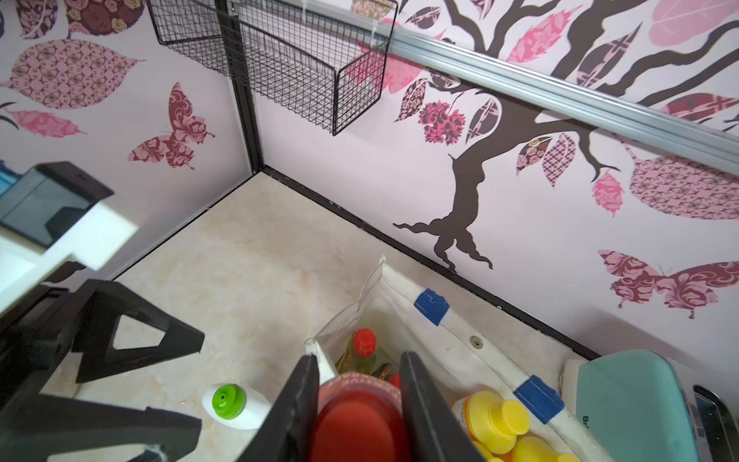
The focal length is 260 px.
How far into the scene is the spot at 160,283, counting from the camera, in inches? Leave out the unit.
21
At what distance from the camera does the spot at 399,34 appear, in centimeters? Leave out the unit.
40
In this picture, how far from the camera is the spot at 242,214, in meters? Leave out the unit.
0.67
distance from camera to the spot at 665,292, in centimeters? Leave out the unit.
46
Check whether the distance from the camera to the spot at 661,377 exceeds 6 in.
Yep.
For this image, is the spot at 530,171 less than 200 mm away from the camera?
Nope.
